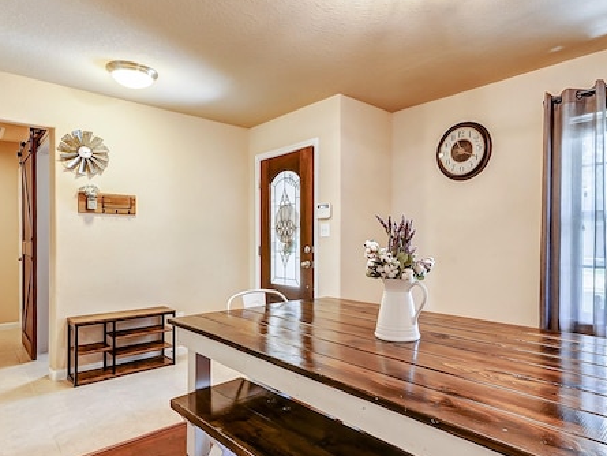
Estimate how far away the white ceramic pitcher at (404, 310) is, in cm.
160.7
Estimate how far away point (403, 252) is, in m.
1.584
